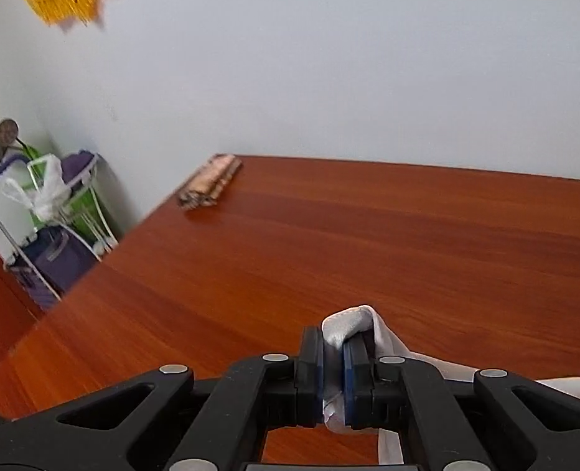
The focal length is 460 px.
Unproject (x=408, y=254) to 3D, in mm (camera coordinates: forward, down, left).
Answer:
(524, 23, -136)

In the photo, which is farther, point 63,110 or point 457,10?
point 63,110

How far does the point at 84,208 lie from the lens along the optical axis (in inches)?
64.63

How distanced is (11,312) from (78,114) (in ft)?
3.605

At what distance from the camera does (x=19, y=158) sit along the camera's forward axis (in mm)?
1541

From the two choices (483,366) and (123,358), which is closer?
(483,366)

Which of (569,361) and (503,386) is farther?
(569,361)

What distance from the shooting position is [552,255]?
428 millimetres

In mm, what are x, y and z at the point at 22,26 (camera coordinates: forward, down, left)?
(1298, -707, 942)

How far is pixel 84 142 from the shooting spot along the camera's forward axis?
1575mm

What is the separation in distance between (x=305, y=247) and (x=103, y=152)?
3.780 feet

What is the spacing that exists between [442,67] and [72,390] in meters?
0.659

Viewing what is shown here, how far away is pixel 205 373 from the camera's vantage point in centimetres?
51.6

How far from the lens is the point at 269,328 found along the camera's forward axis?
0.530 meters

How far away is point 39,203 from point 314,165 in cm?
108.0

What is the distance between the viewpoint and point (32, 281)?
1682 millimetres

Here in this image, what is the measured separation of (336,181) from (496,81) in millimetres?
299

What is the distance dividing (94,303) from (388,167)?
1.753 ft

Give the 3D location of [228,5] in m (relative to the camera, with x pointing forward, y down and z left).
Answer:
(0.676, -0.365, 0.105)

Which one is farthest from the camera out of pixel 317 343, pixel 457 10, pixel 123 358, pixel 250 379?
pixel 123 358

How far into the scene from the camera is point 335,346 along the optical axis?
4.62 inches

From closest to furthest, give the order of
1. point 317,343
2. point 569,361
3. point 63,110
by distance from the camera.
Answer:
point 317,343
point 569,361
point 63,110

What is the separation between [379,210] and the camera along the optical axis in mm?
612
